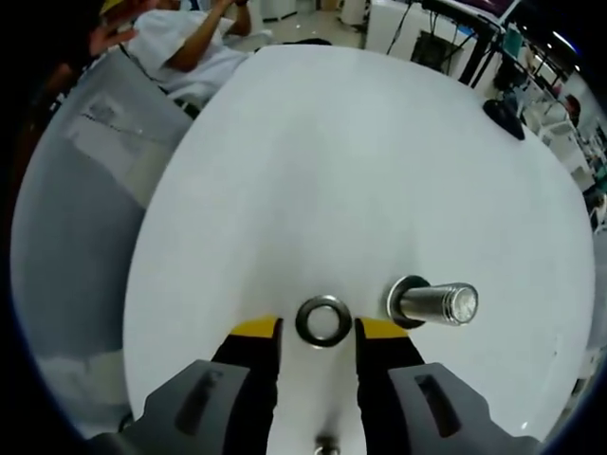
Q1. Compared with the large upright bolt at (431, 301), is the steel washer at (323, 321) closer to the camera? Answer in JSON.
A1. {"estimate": false}

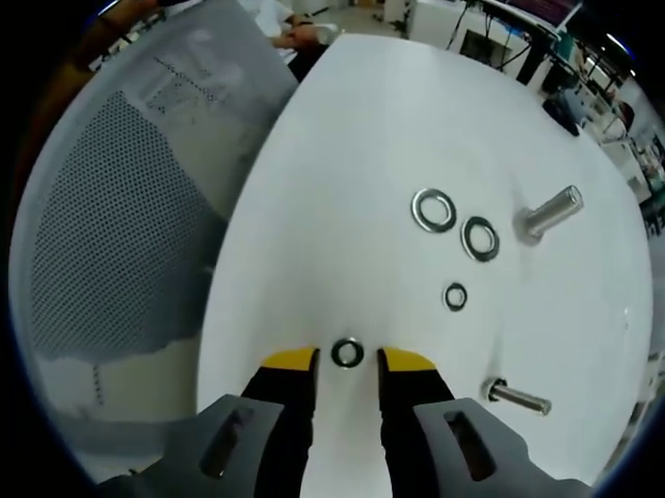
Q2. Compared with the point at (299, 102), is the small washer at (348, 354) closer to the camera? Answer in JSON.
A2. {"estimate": true}

